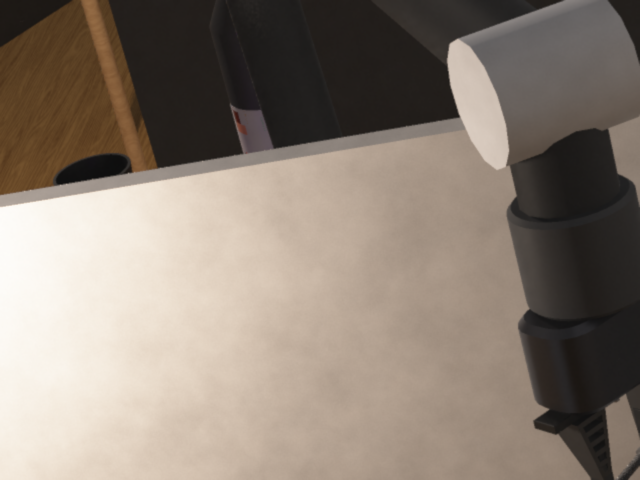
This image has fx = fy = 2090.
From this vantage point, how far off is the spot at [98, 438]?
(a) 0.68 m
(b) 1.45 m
(b)
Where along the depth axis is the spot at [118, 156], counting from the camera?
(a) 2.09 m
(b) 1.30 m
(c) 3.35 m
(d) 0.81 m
(a)
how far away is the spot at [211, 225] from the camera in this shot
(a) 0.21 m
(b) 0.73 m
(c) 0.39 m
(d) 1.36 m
(d)
